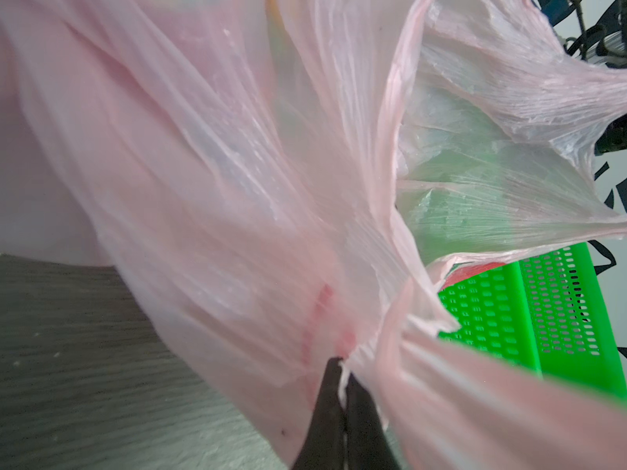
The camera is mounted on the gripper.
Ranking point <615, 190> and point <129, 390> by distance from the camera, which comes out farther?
point <615, 190>
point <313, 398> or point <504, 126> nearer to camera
point <313, 398>
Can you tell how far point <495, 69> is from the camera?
139 mm
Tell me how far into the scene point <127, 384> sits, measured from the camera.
135 mm
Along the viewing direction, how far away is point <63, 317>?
129 mm
